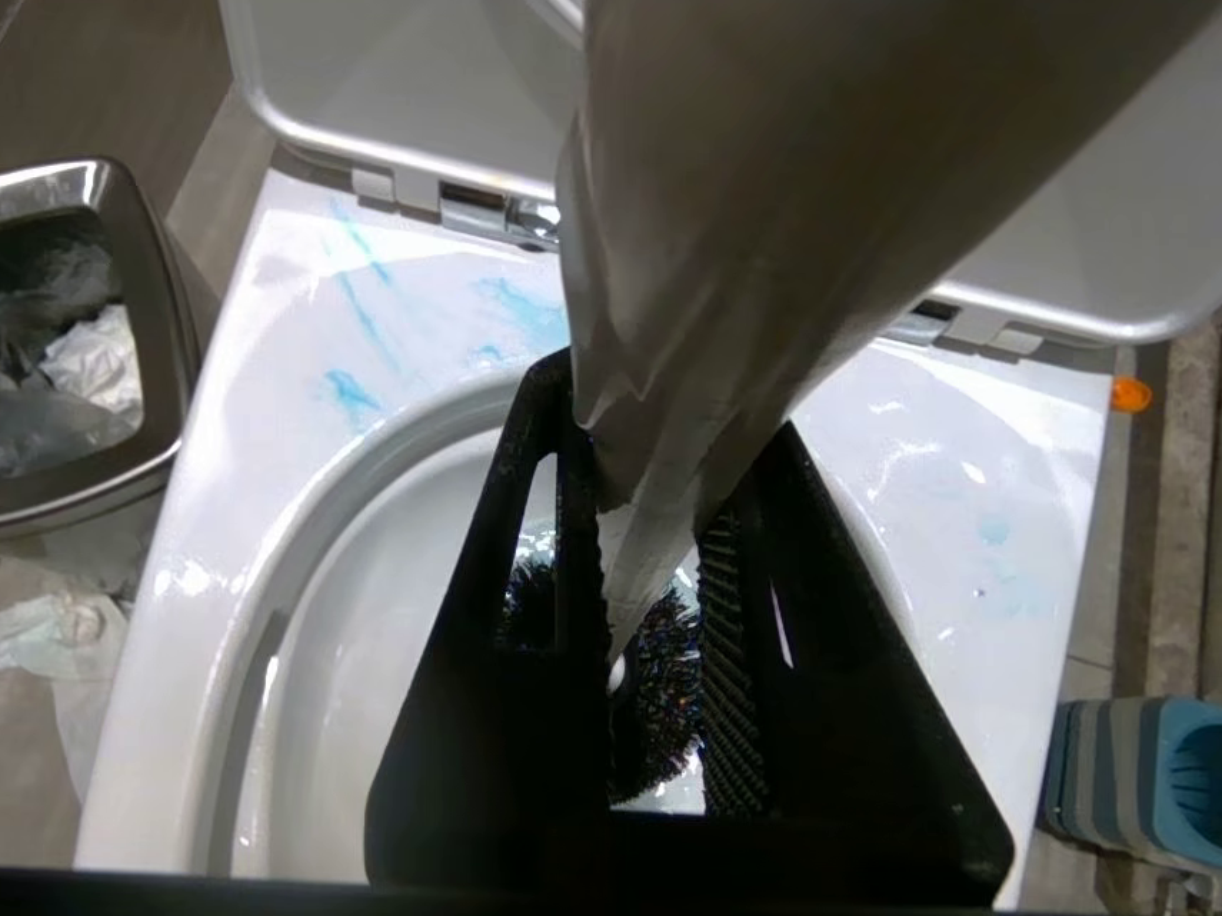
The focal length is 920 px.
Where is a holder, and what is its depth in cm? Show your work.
Position in the image: (1184, 782)
Edges: (1171, 866), (1195, 699)
Span in pixels = sqrt((1195 - 1171)^2 + (866 - 699)^2) = 169 px
Physical span ≈ 10.9 cm
Distance = focal length * physical span / span in pixels = 920 * 10.9 / 169 = 59.3 cm
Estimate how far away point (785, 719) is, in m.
0.078
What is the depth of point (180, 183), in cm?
88.7
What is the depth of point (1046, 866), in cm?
74.0
